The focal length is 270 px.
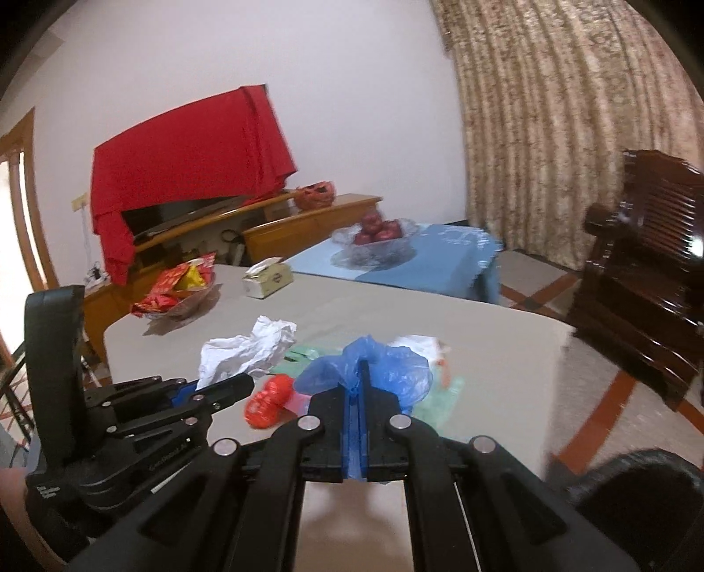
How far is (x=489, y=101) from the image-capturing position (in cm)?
161.2

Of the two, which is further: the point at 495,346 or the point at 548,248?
the point at 548,248

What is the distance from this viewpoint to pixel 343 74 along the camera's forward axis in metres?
1.46

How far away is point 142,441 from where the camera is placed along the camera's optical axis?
86 millimetres

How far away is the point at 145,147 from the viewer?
3.126ft

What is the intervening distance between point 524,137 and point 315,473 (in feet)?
7.80

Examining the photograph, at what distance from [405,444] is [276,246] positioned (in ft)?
4.65

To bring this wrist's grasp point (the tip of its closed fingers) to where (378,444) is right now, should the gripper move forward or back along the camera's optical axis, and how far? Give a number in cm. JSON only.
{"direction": "back", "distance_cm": 5.6}

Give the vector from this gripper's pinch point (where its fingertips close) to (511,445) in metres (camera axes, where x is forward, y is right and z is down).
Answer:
(0.108, 0.181, 0.130)

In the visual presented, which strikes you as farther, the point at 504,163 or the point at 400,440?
the point at 504,163

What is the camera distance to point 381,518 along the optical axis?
20.0 centimetres

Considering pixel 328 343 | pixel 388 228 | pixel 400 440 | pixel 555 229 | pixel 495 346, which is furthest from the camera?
pixel 555 229

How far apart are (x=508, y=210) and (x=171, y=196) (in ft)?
8.05

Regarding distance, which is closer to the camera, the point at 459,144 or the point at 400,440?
the point at 400,440

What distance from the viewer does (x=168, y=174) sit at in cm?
108.2

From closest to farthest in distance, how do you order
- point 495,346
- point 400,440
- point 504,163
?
point 400,440, point 495,346, point 504,163

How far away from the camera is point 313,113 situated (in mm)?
1514

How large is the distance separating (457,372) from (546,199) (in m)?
2.01

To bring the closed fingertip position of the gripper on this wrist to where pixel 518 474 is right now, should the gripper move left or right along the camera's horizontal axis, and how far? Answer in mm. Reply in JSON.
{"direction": "right", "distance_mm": 44}

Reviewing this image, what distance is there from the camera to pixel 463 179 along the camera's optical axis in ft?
7.36

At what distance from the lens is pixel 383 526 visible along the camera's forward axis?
19.1 centimetres

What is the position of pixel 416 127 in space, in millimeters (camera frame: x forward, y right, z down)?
(1851, 525, -1420)

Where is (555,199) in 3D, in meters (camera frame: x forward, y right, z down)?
(1.506, 1.537, -0.756)

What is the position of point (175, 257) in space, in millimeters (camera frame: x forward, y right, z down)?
(1412, -1097, -265)

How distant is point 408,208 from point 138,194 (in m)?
1.96

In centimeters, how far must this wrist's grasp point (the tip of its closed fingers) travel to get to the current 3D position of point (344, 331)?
37.1

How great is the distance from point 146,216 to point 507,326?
67.23 inches
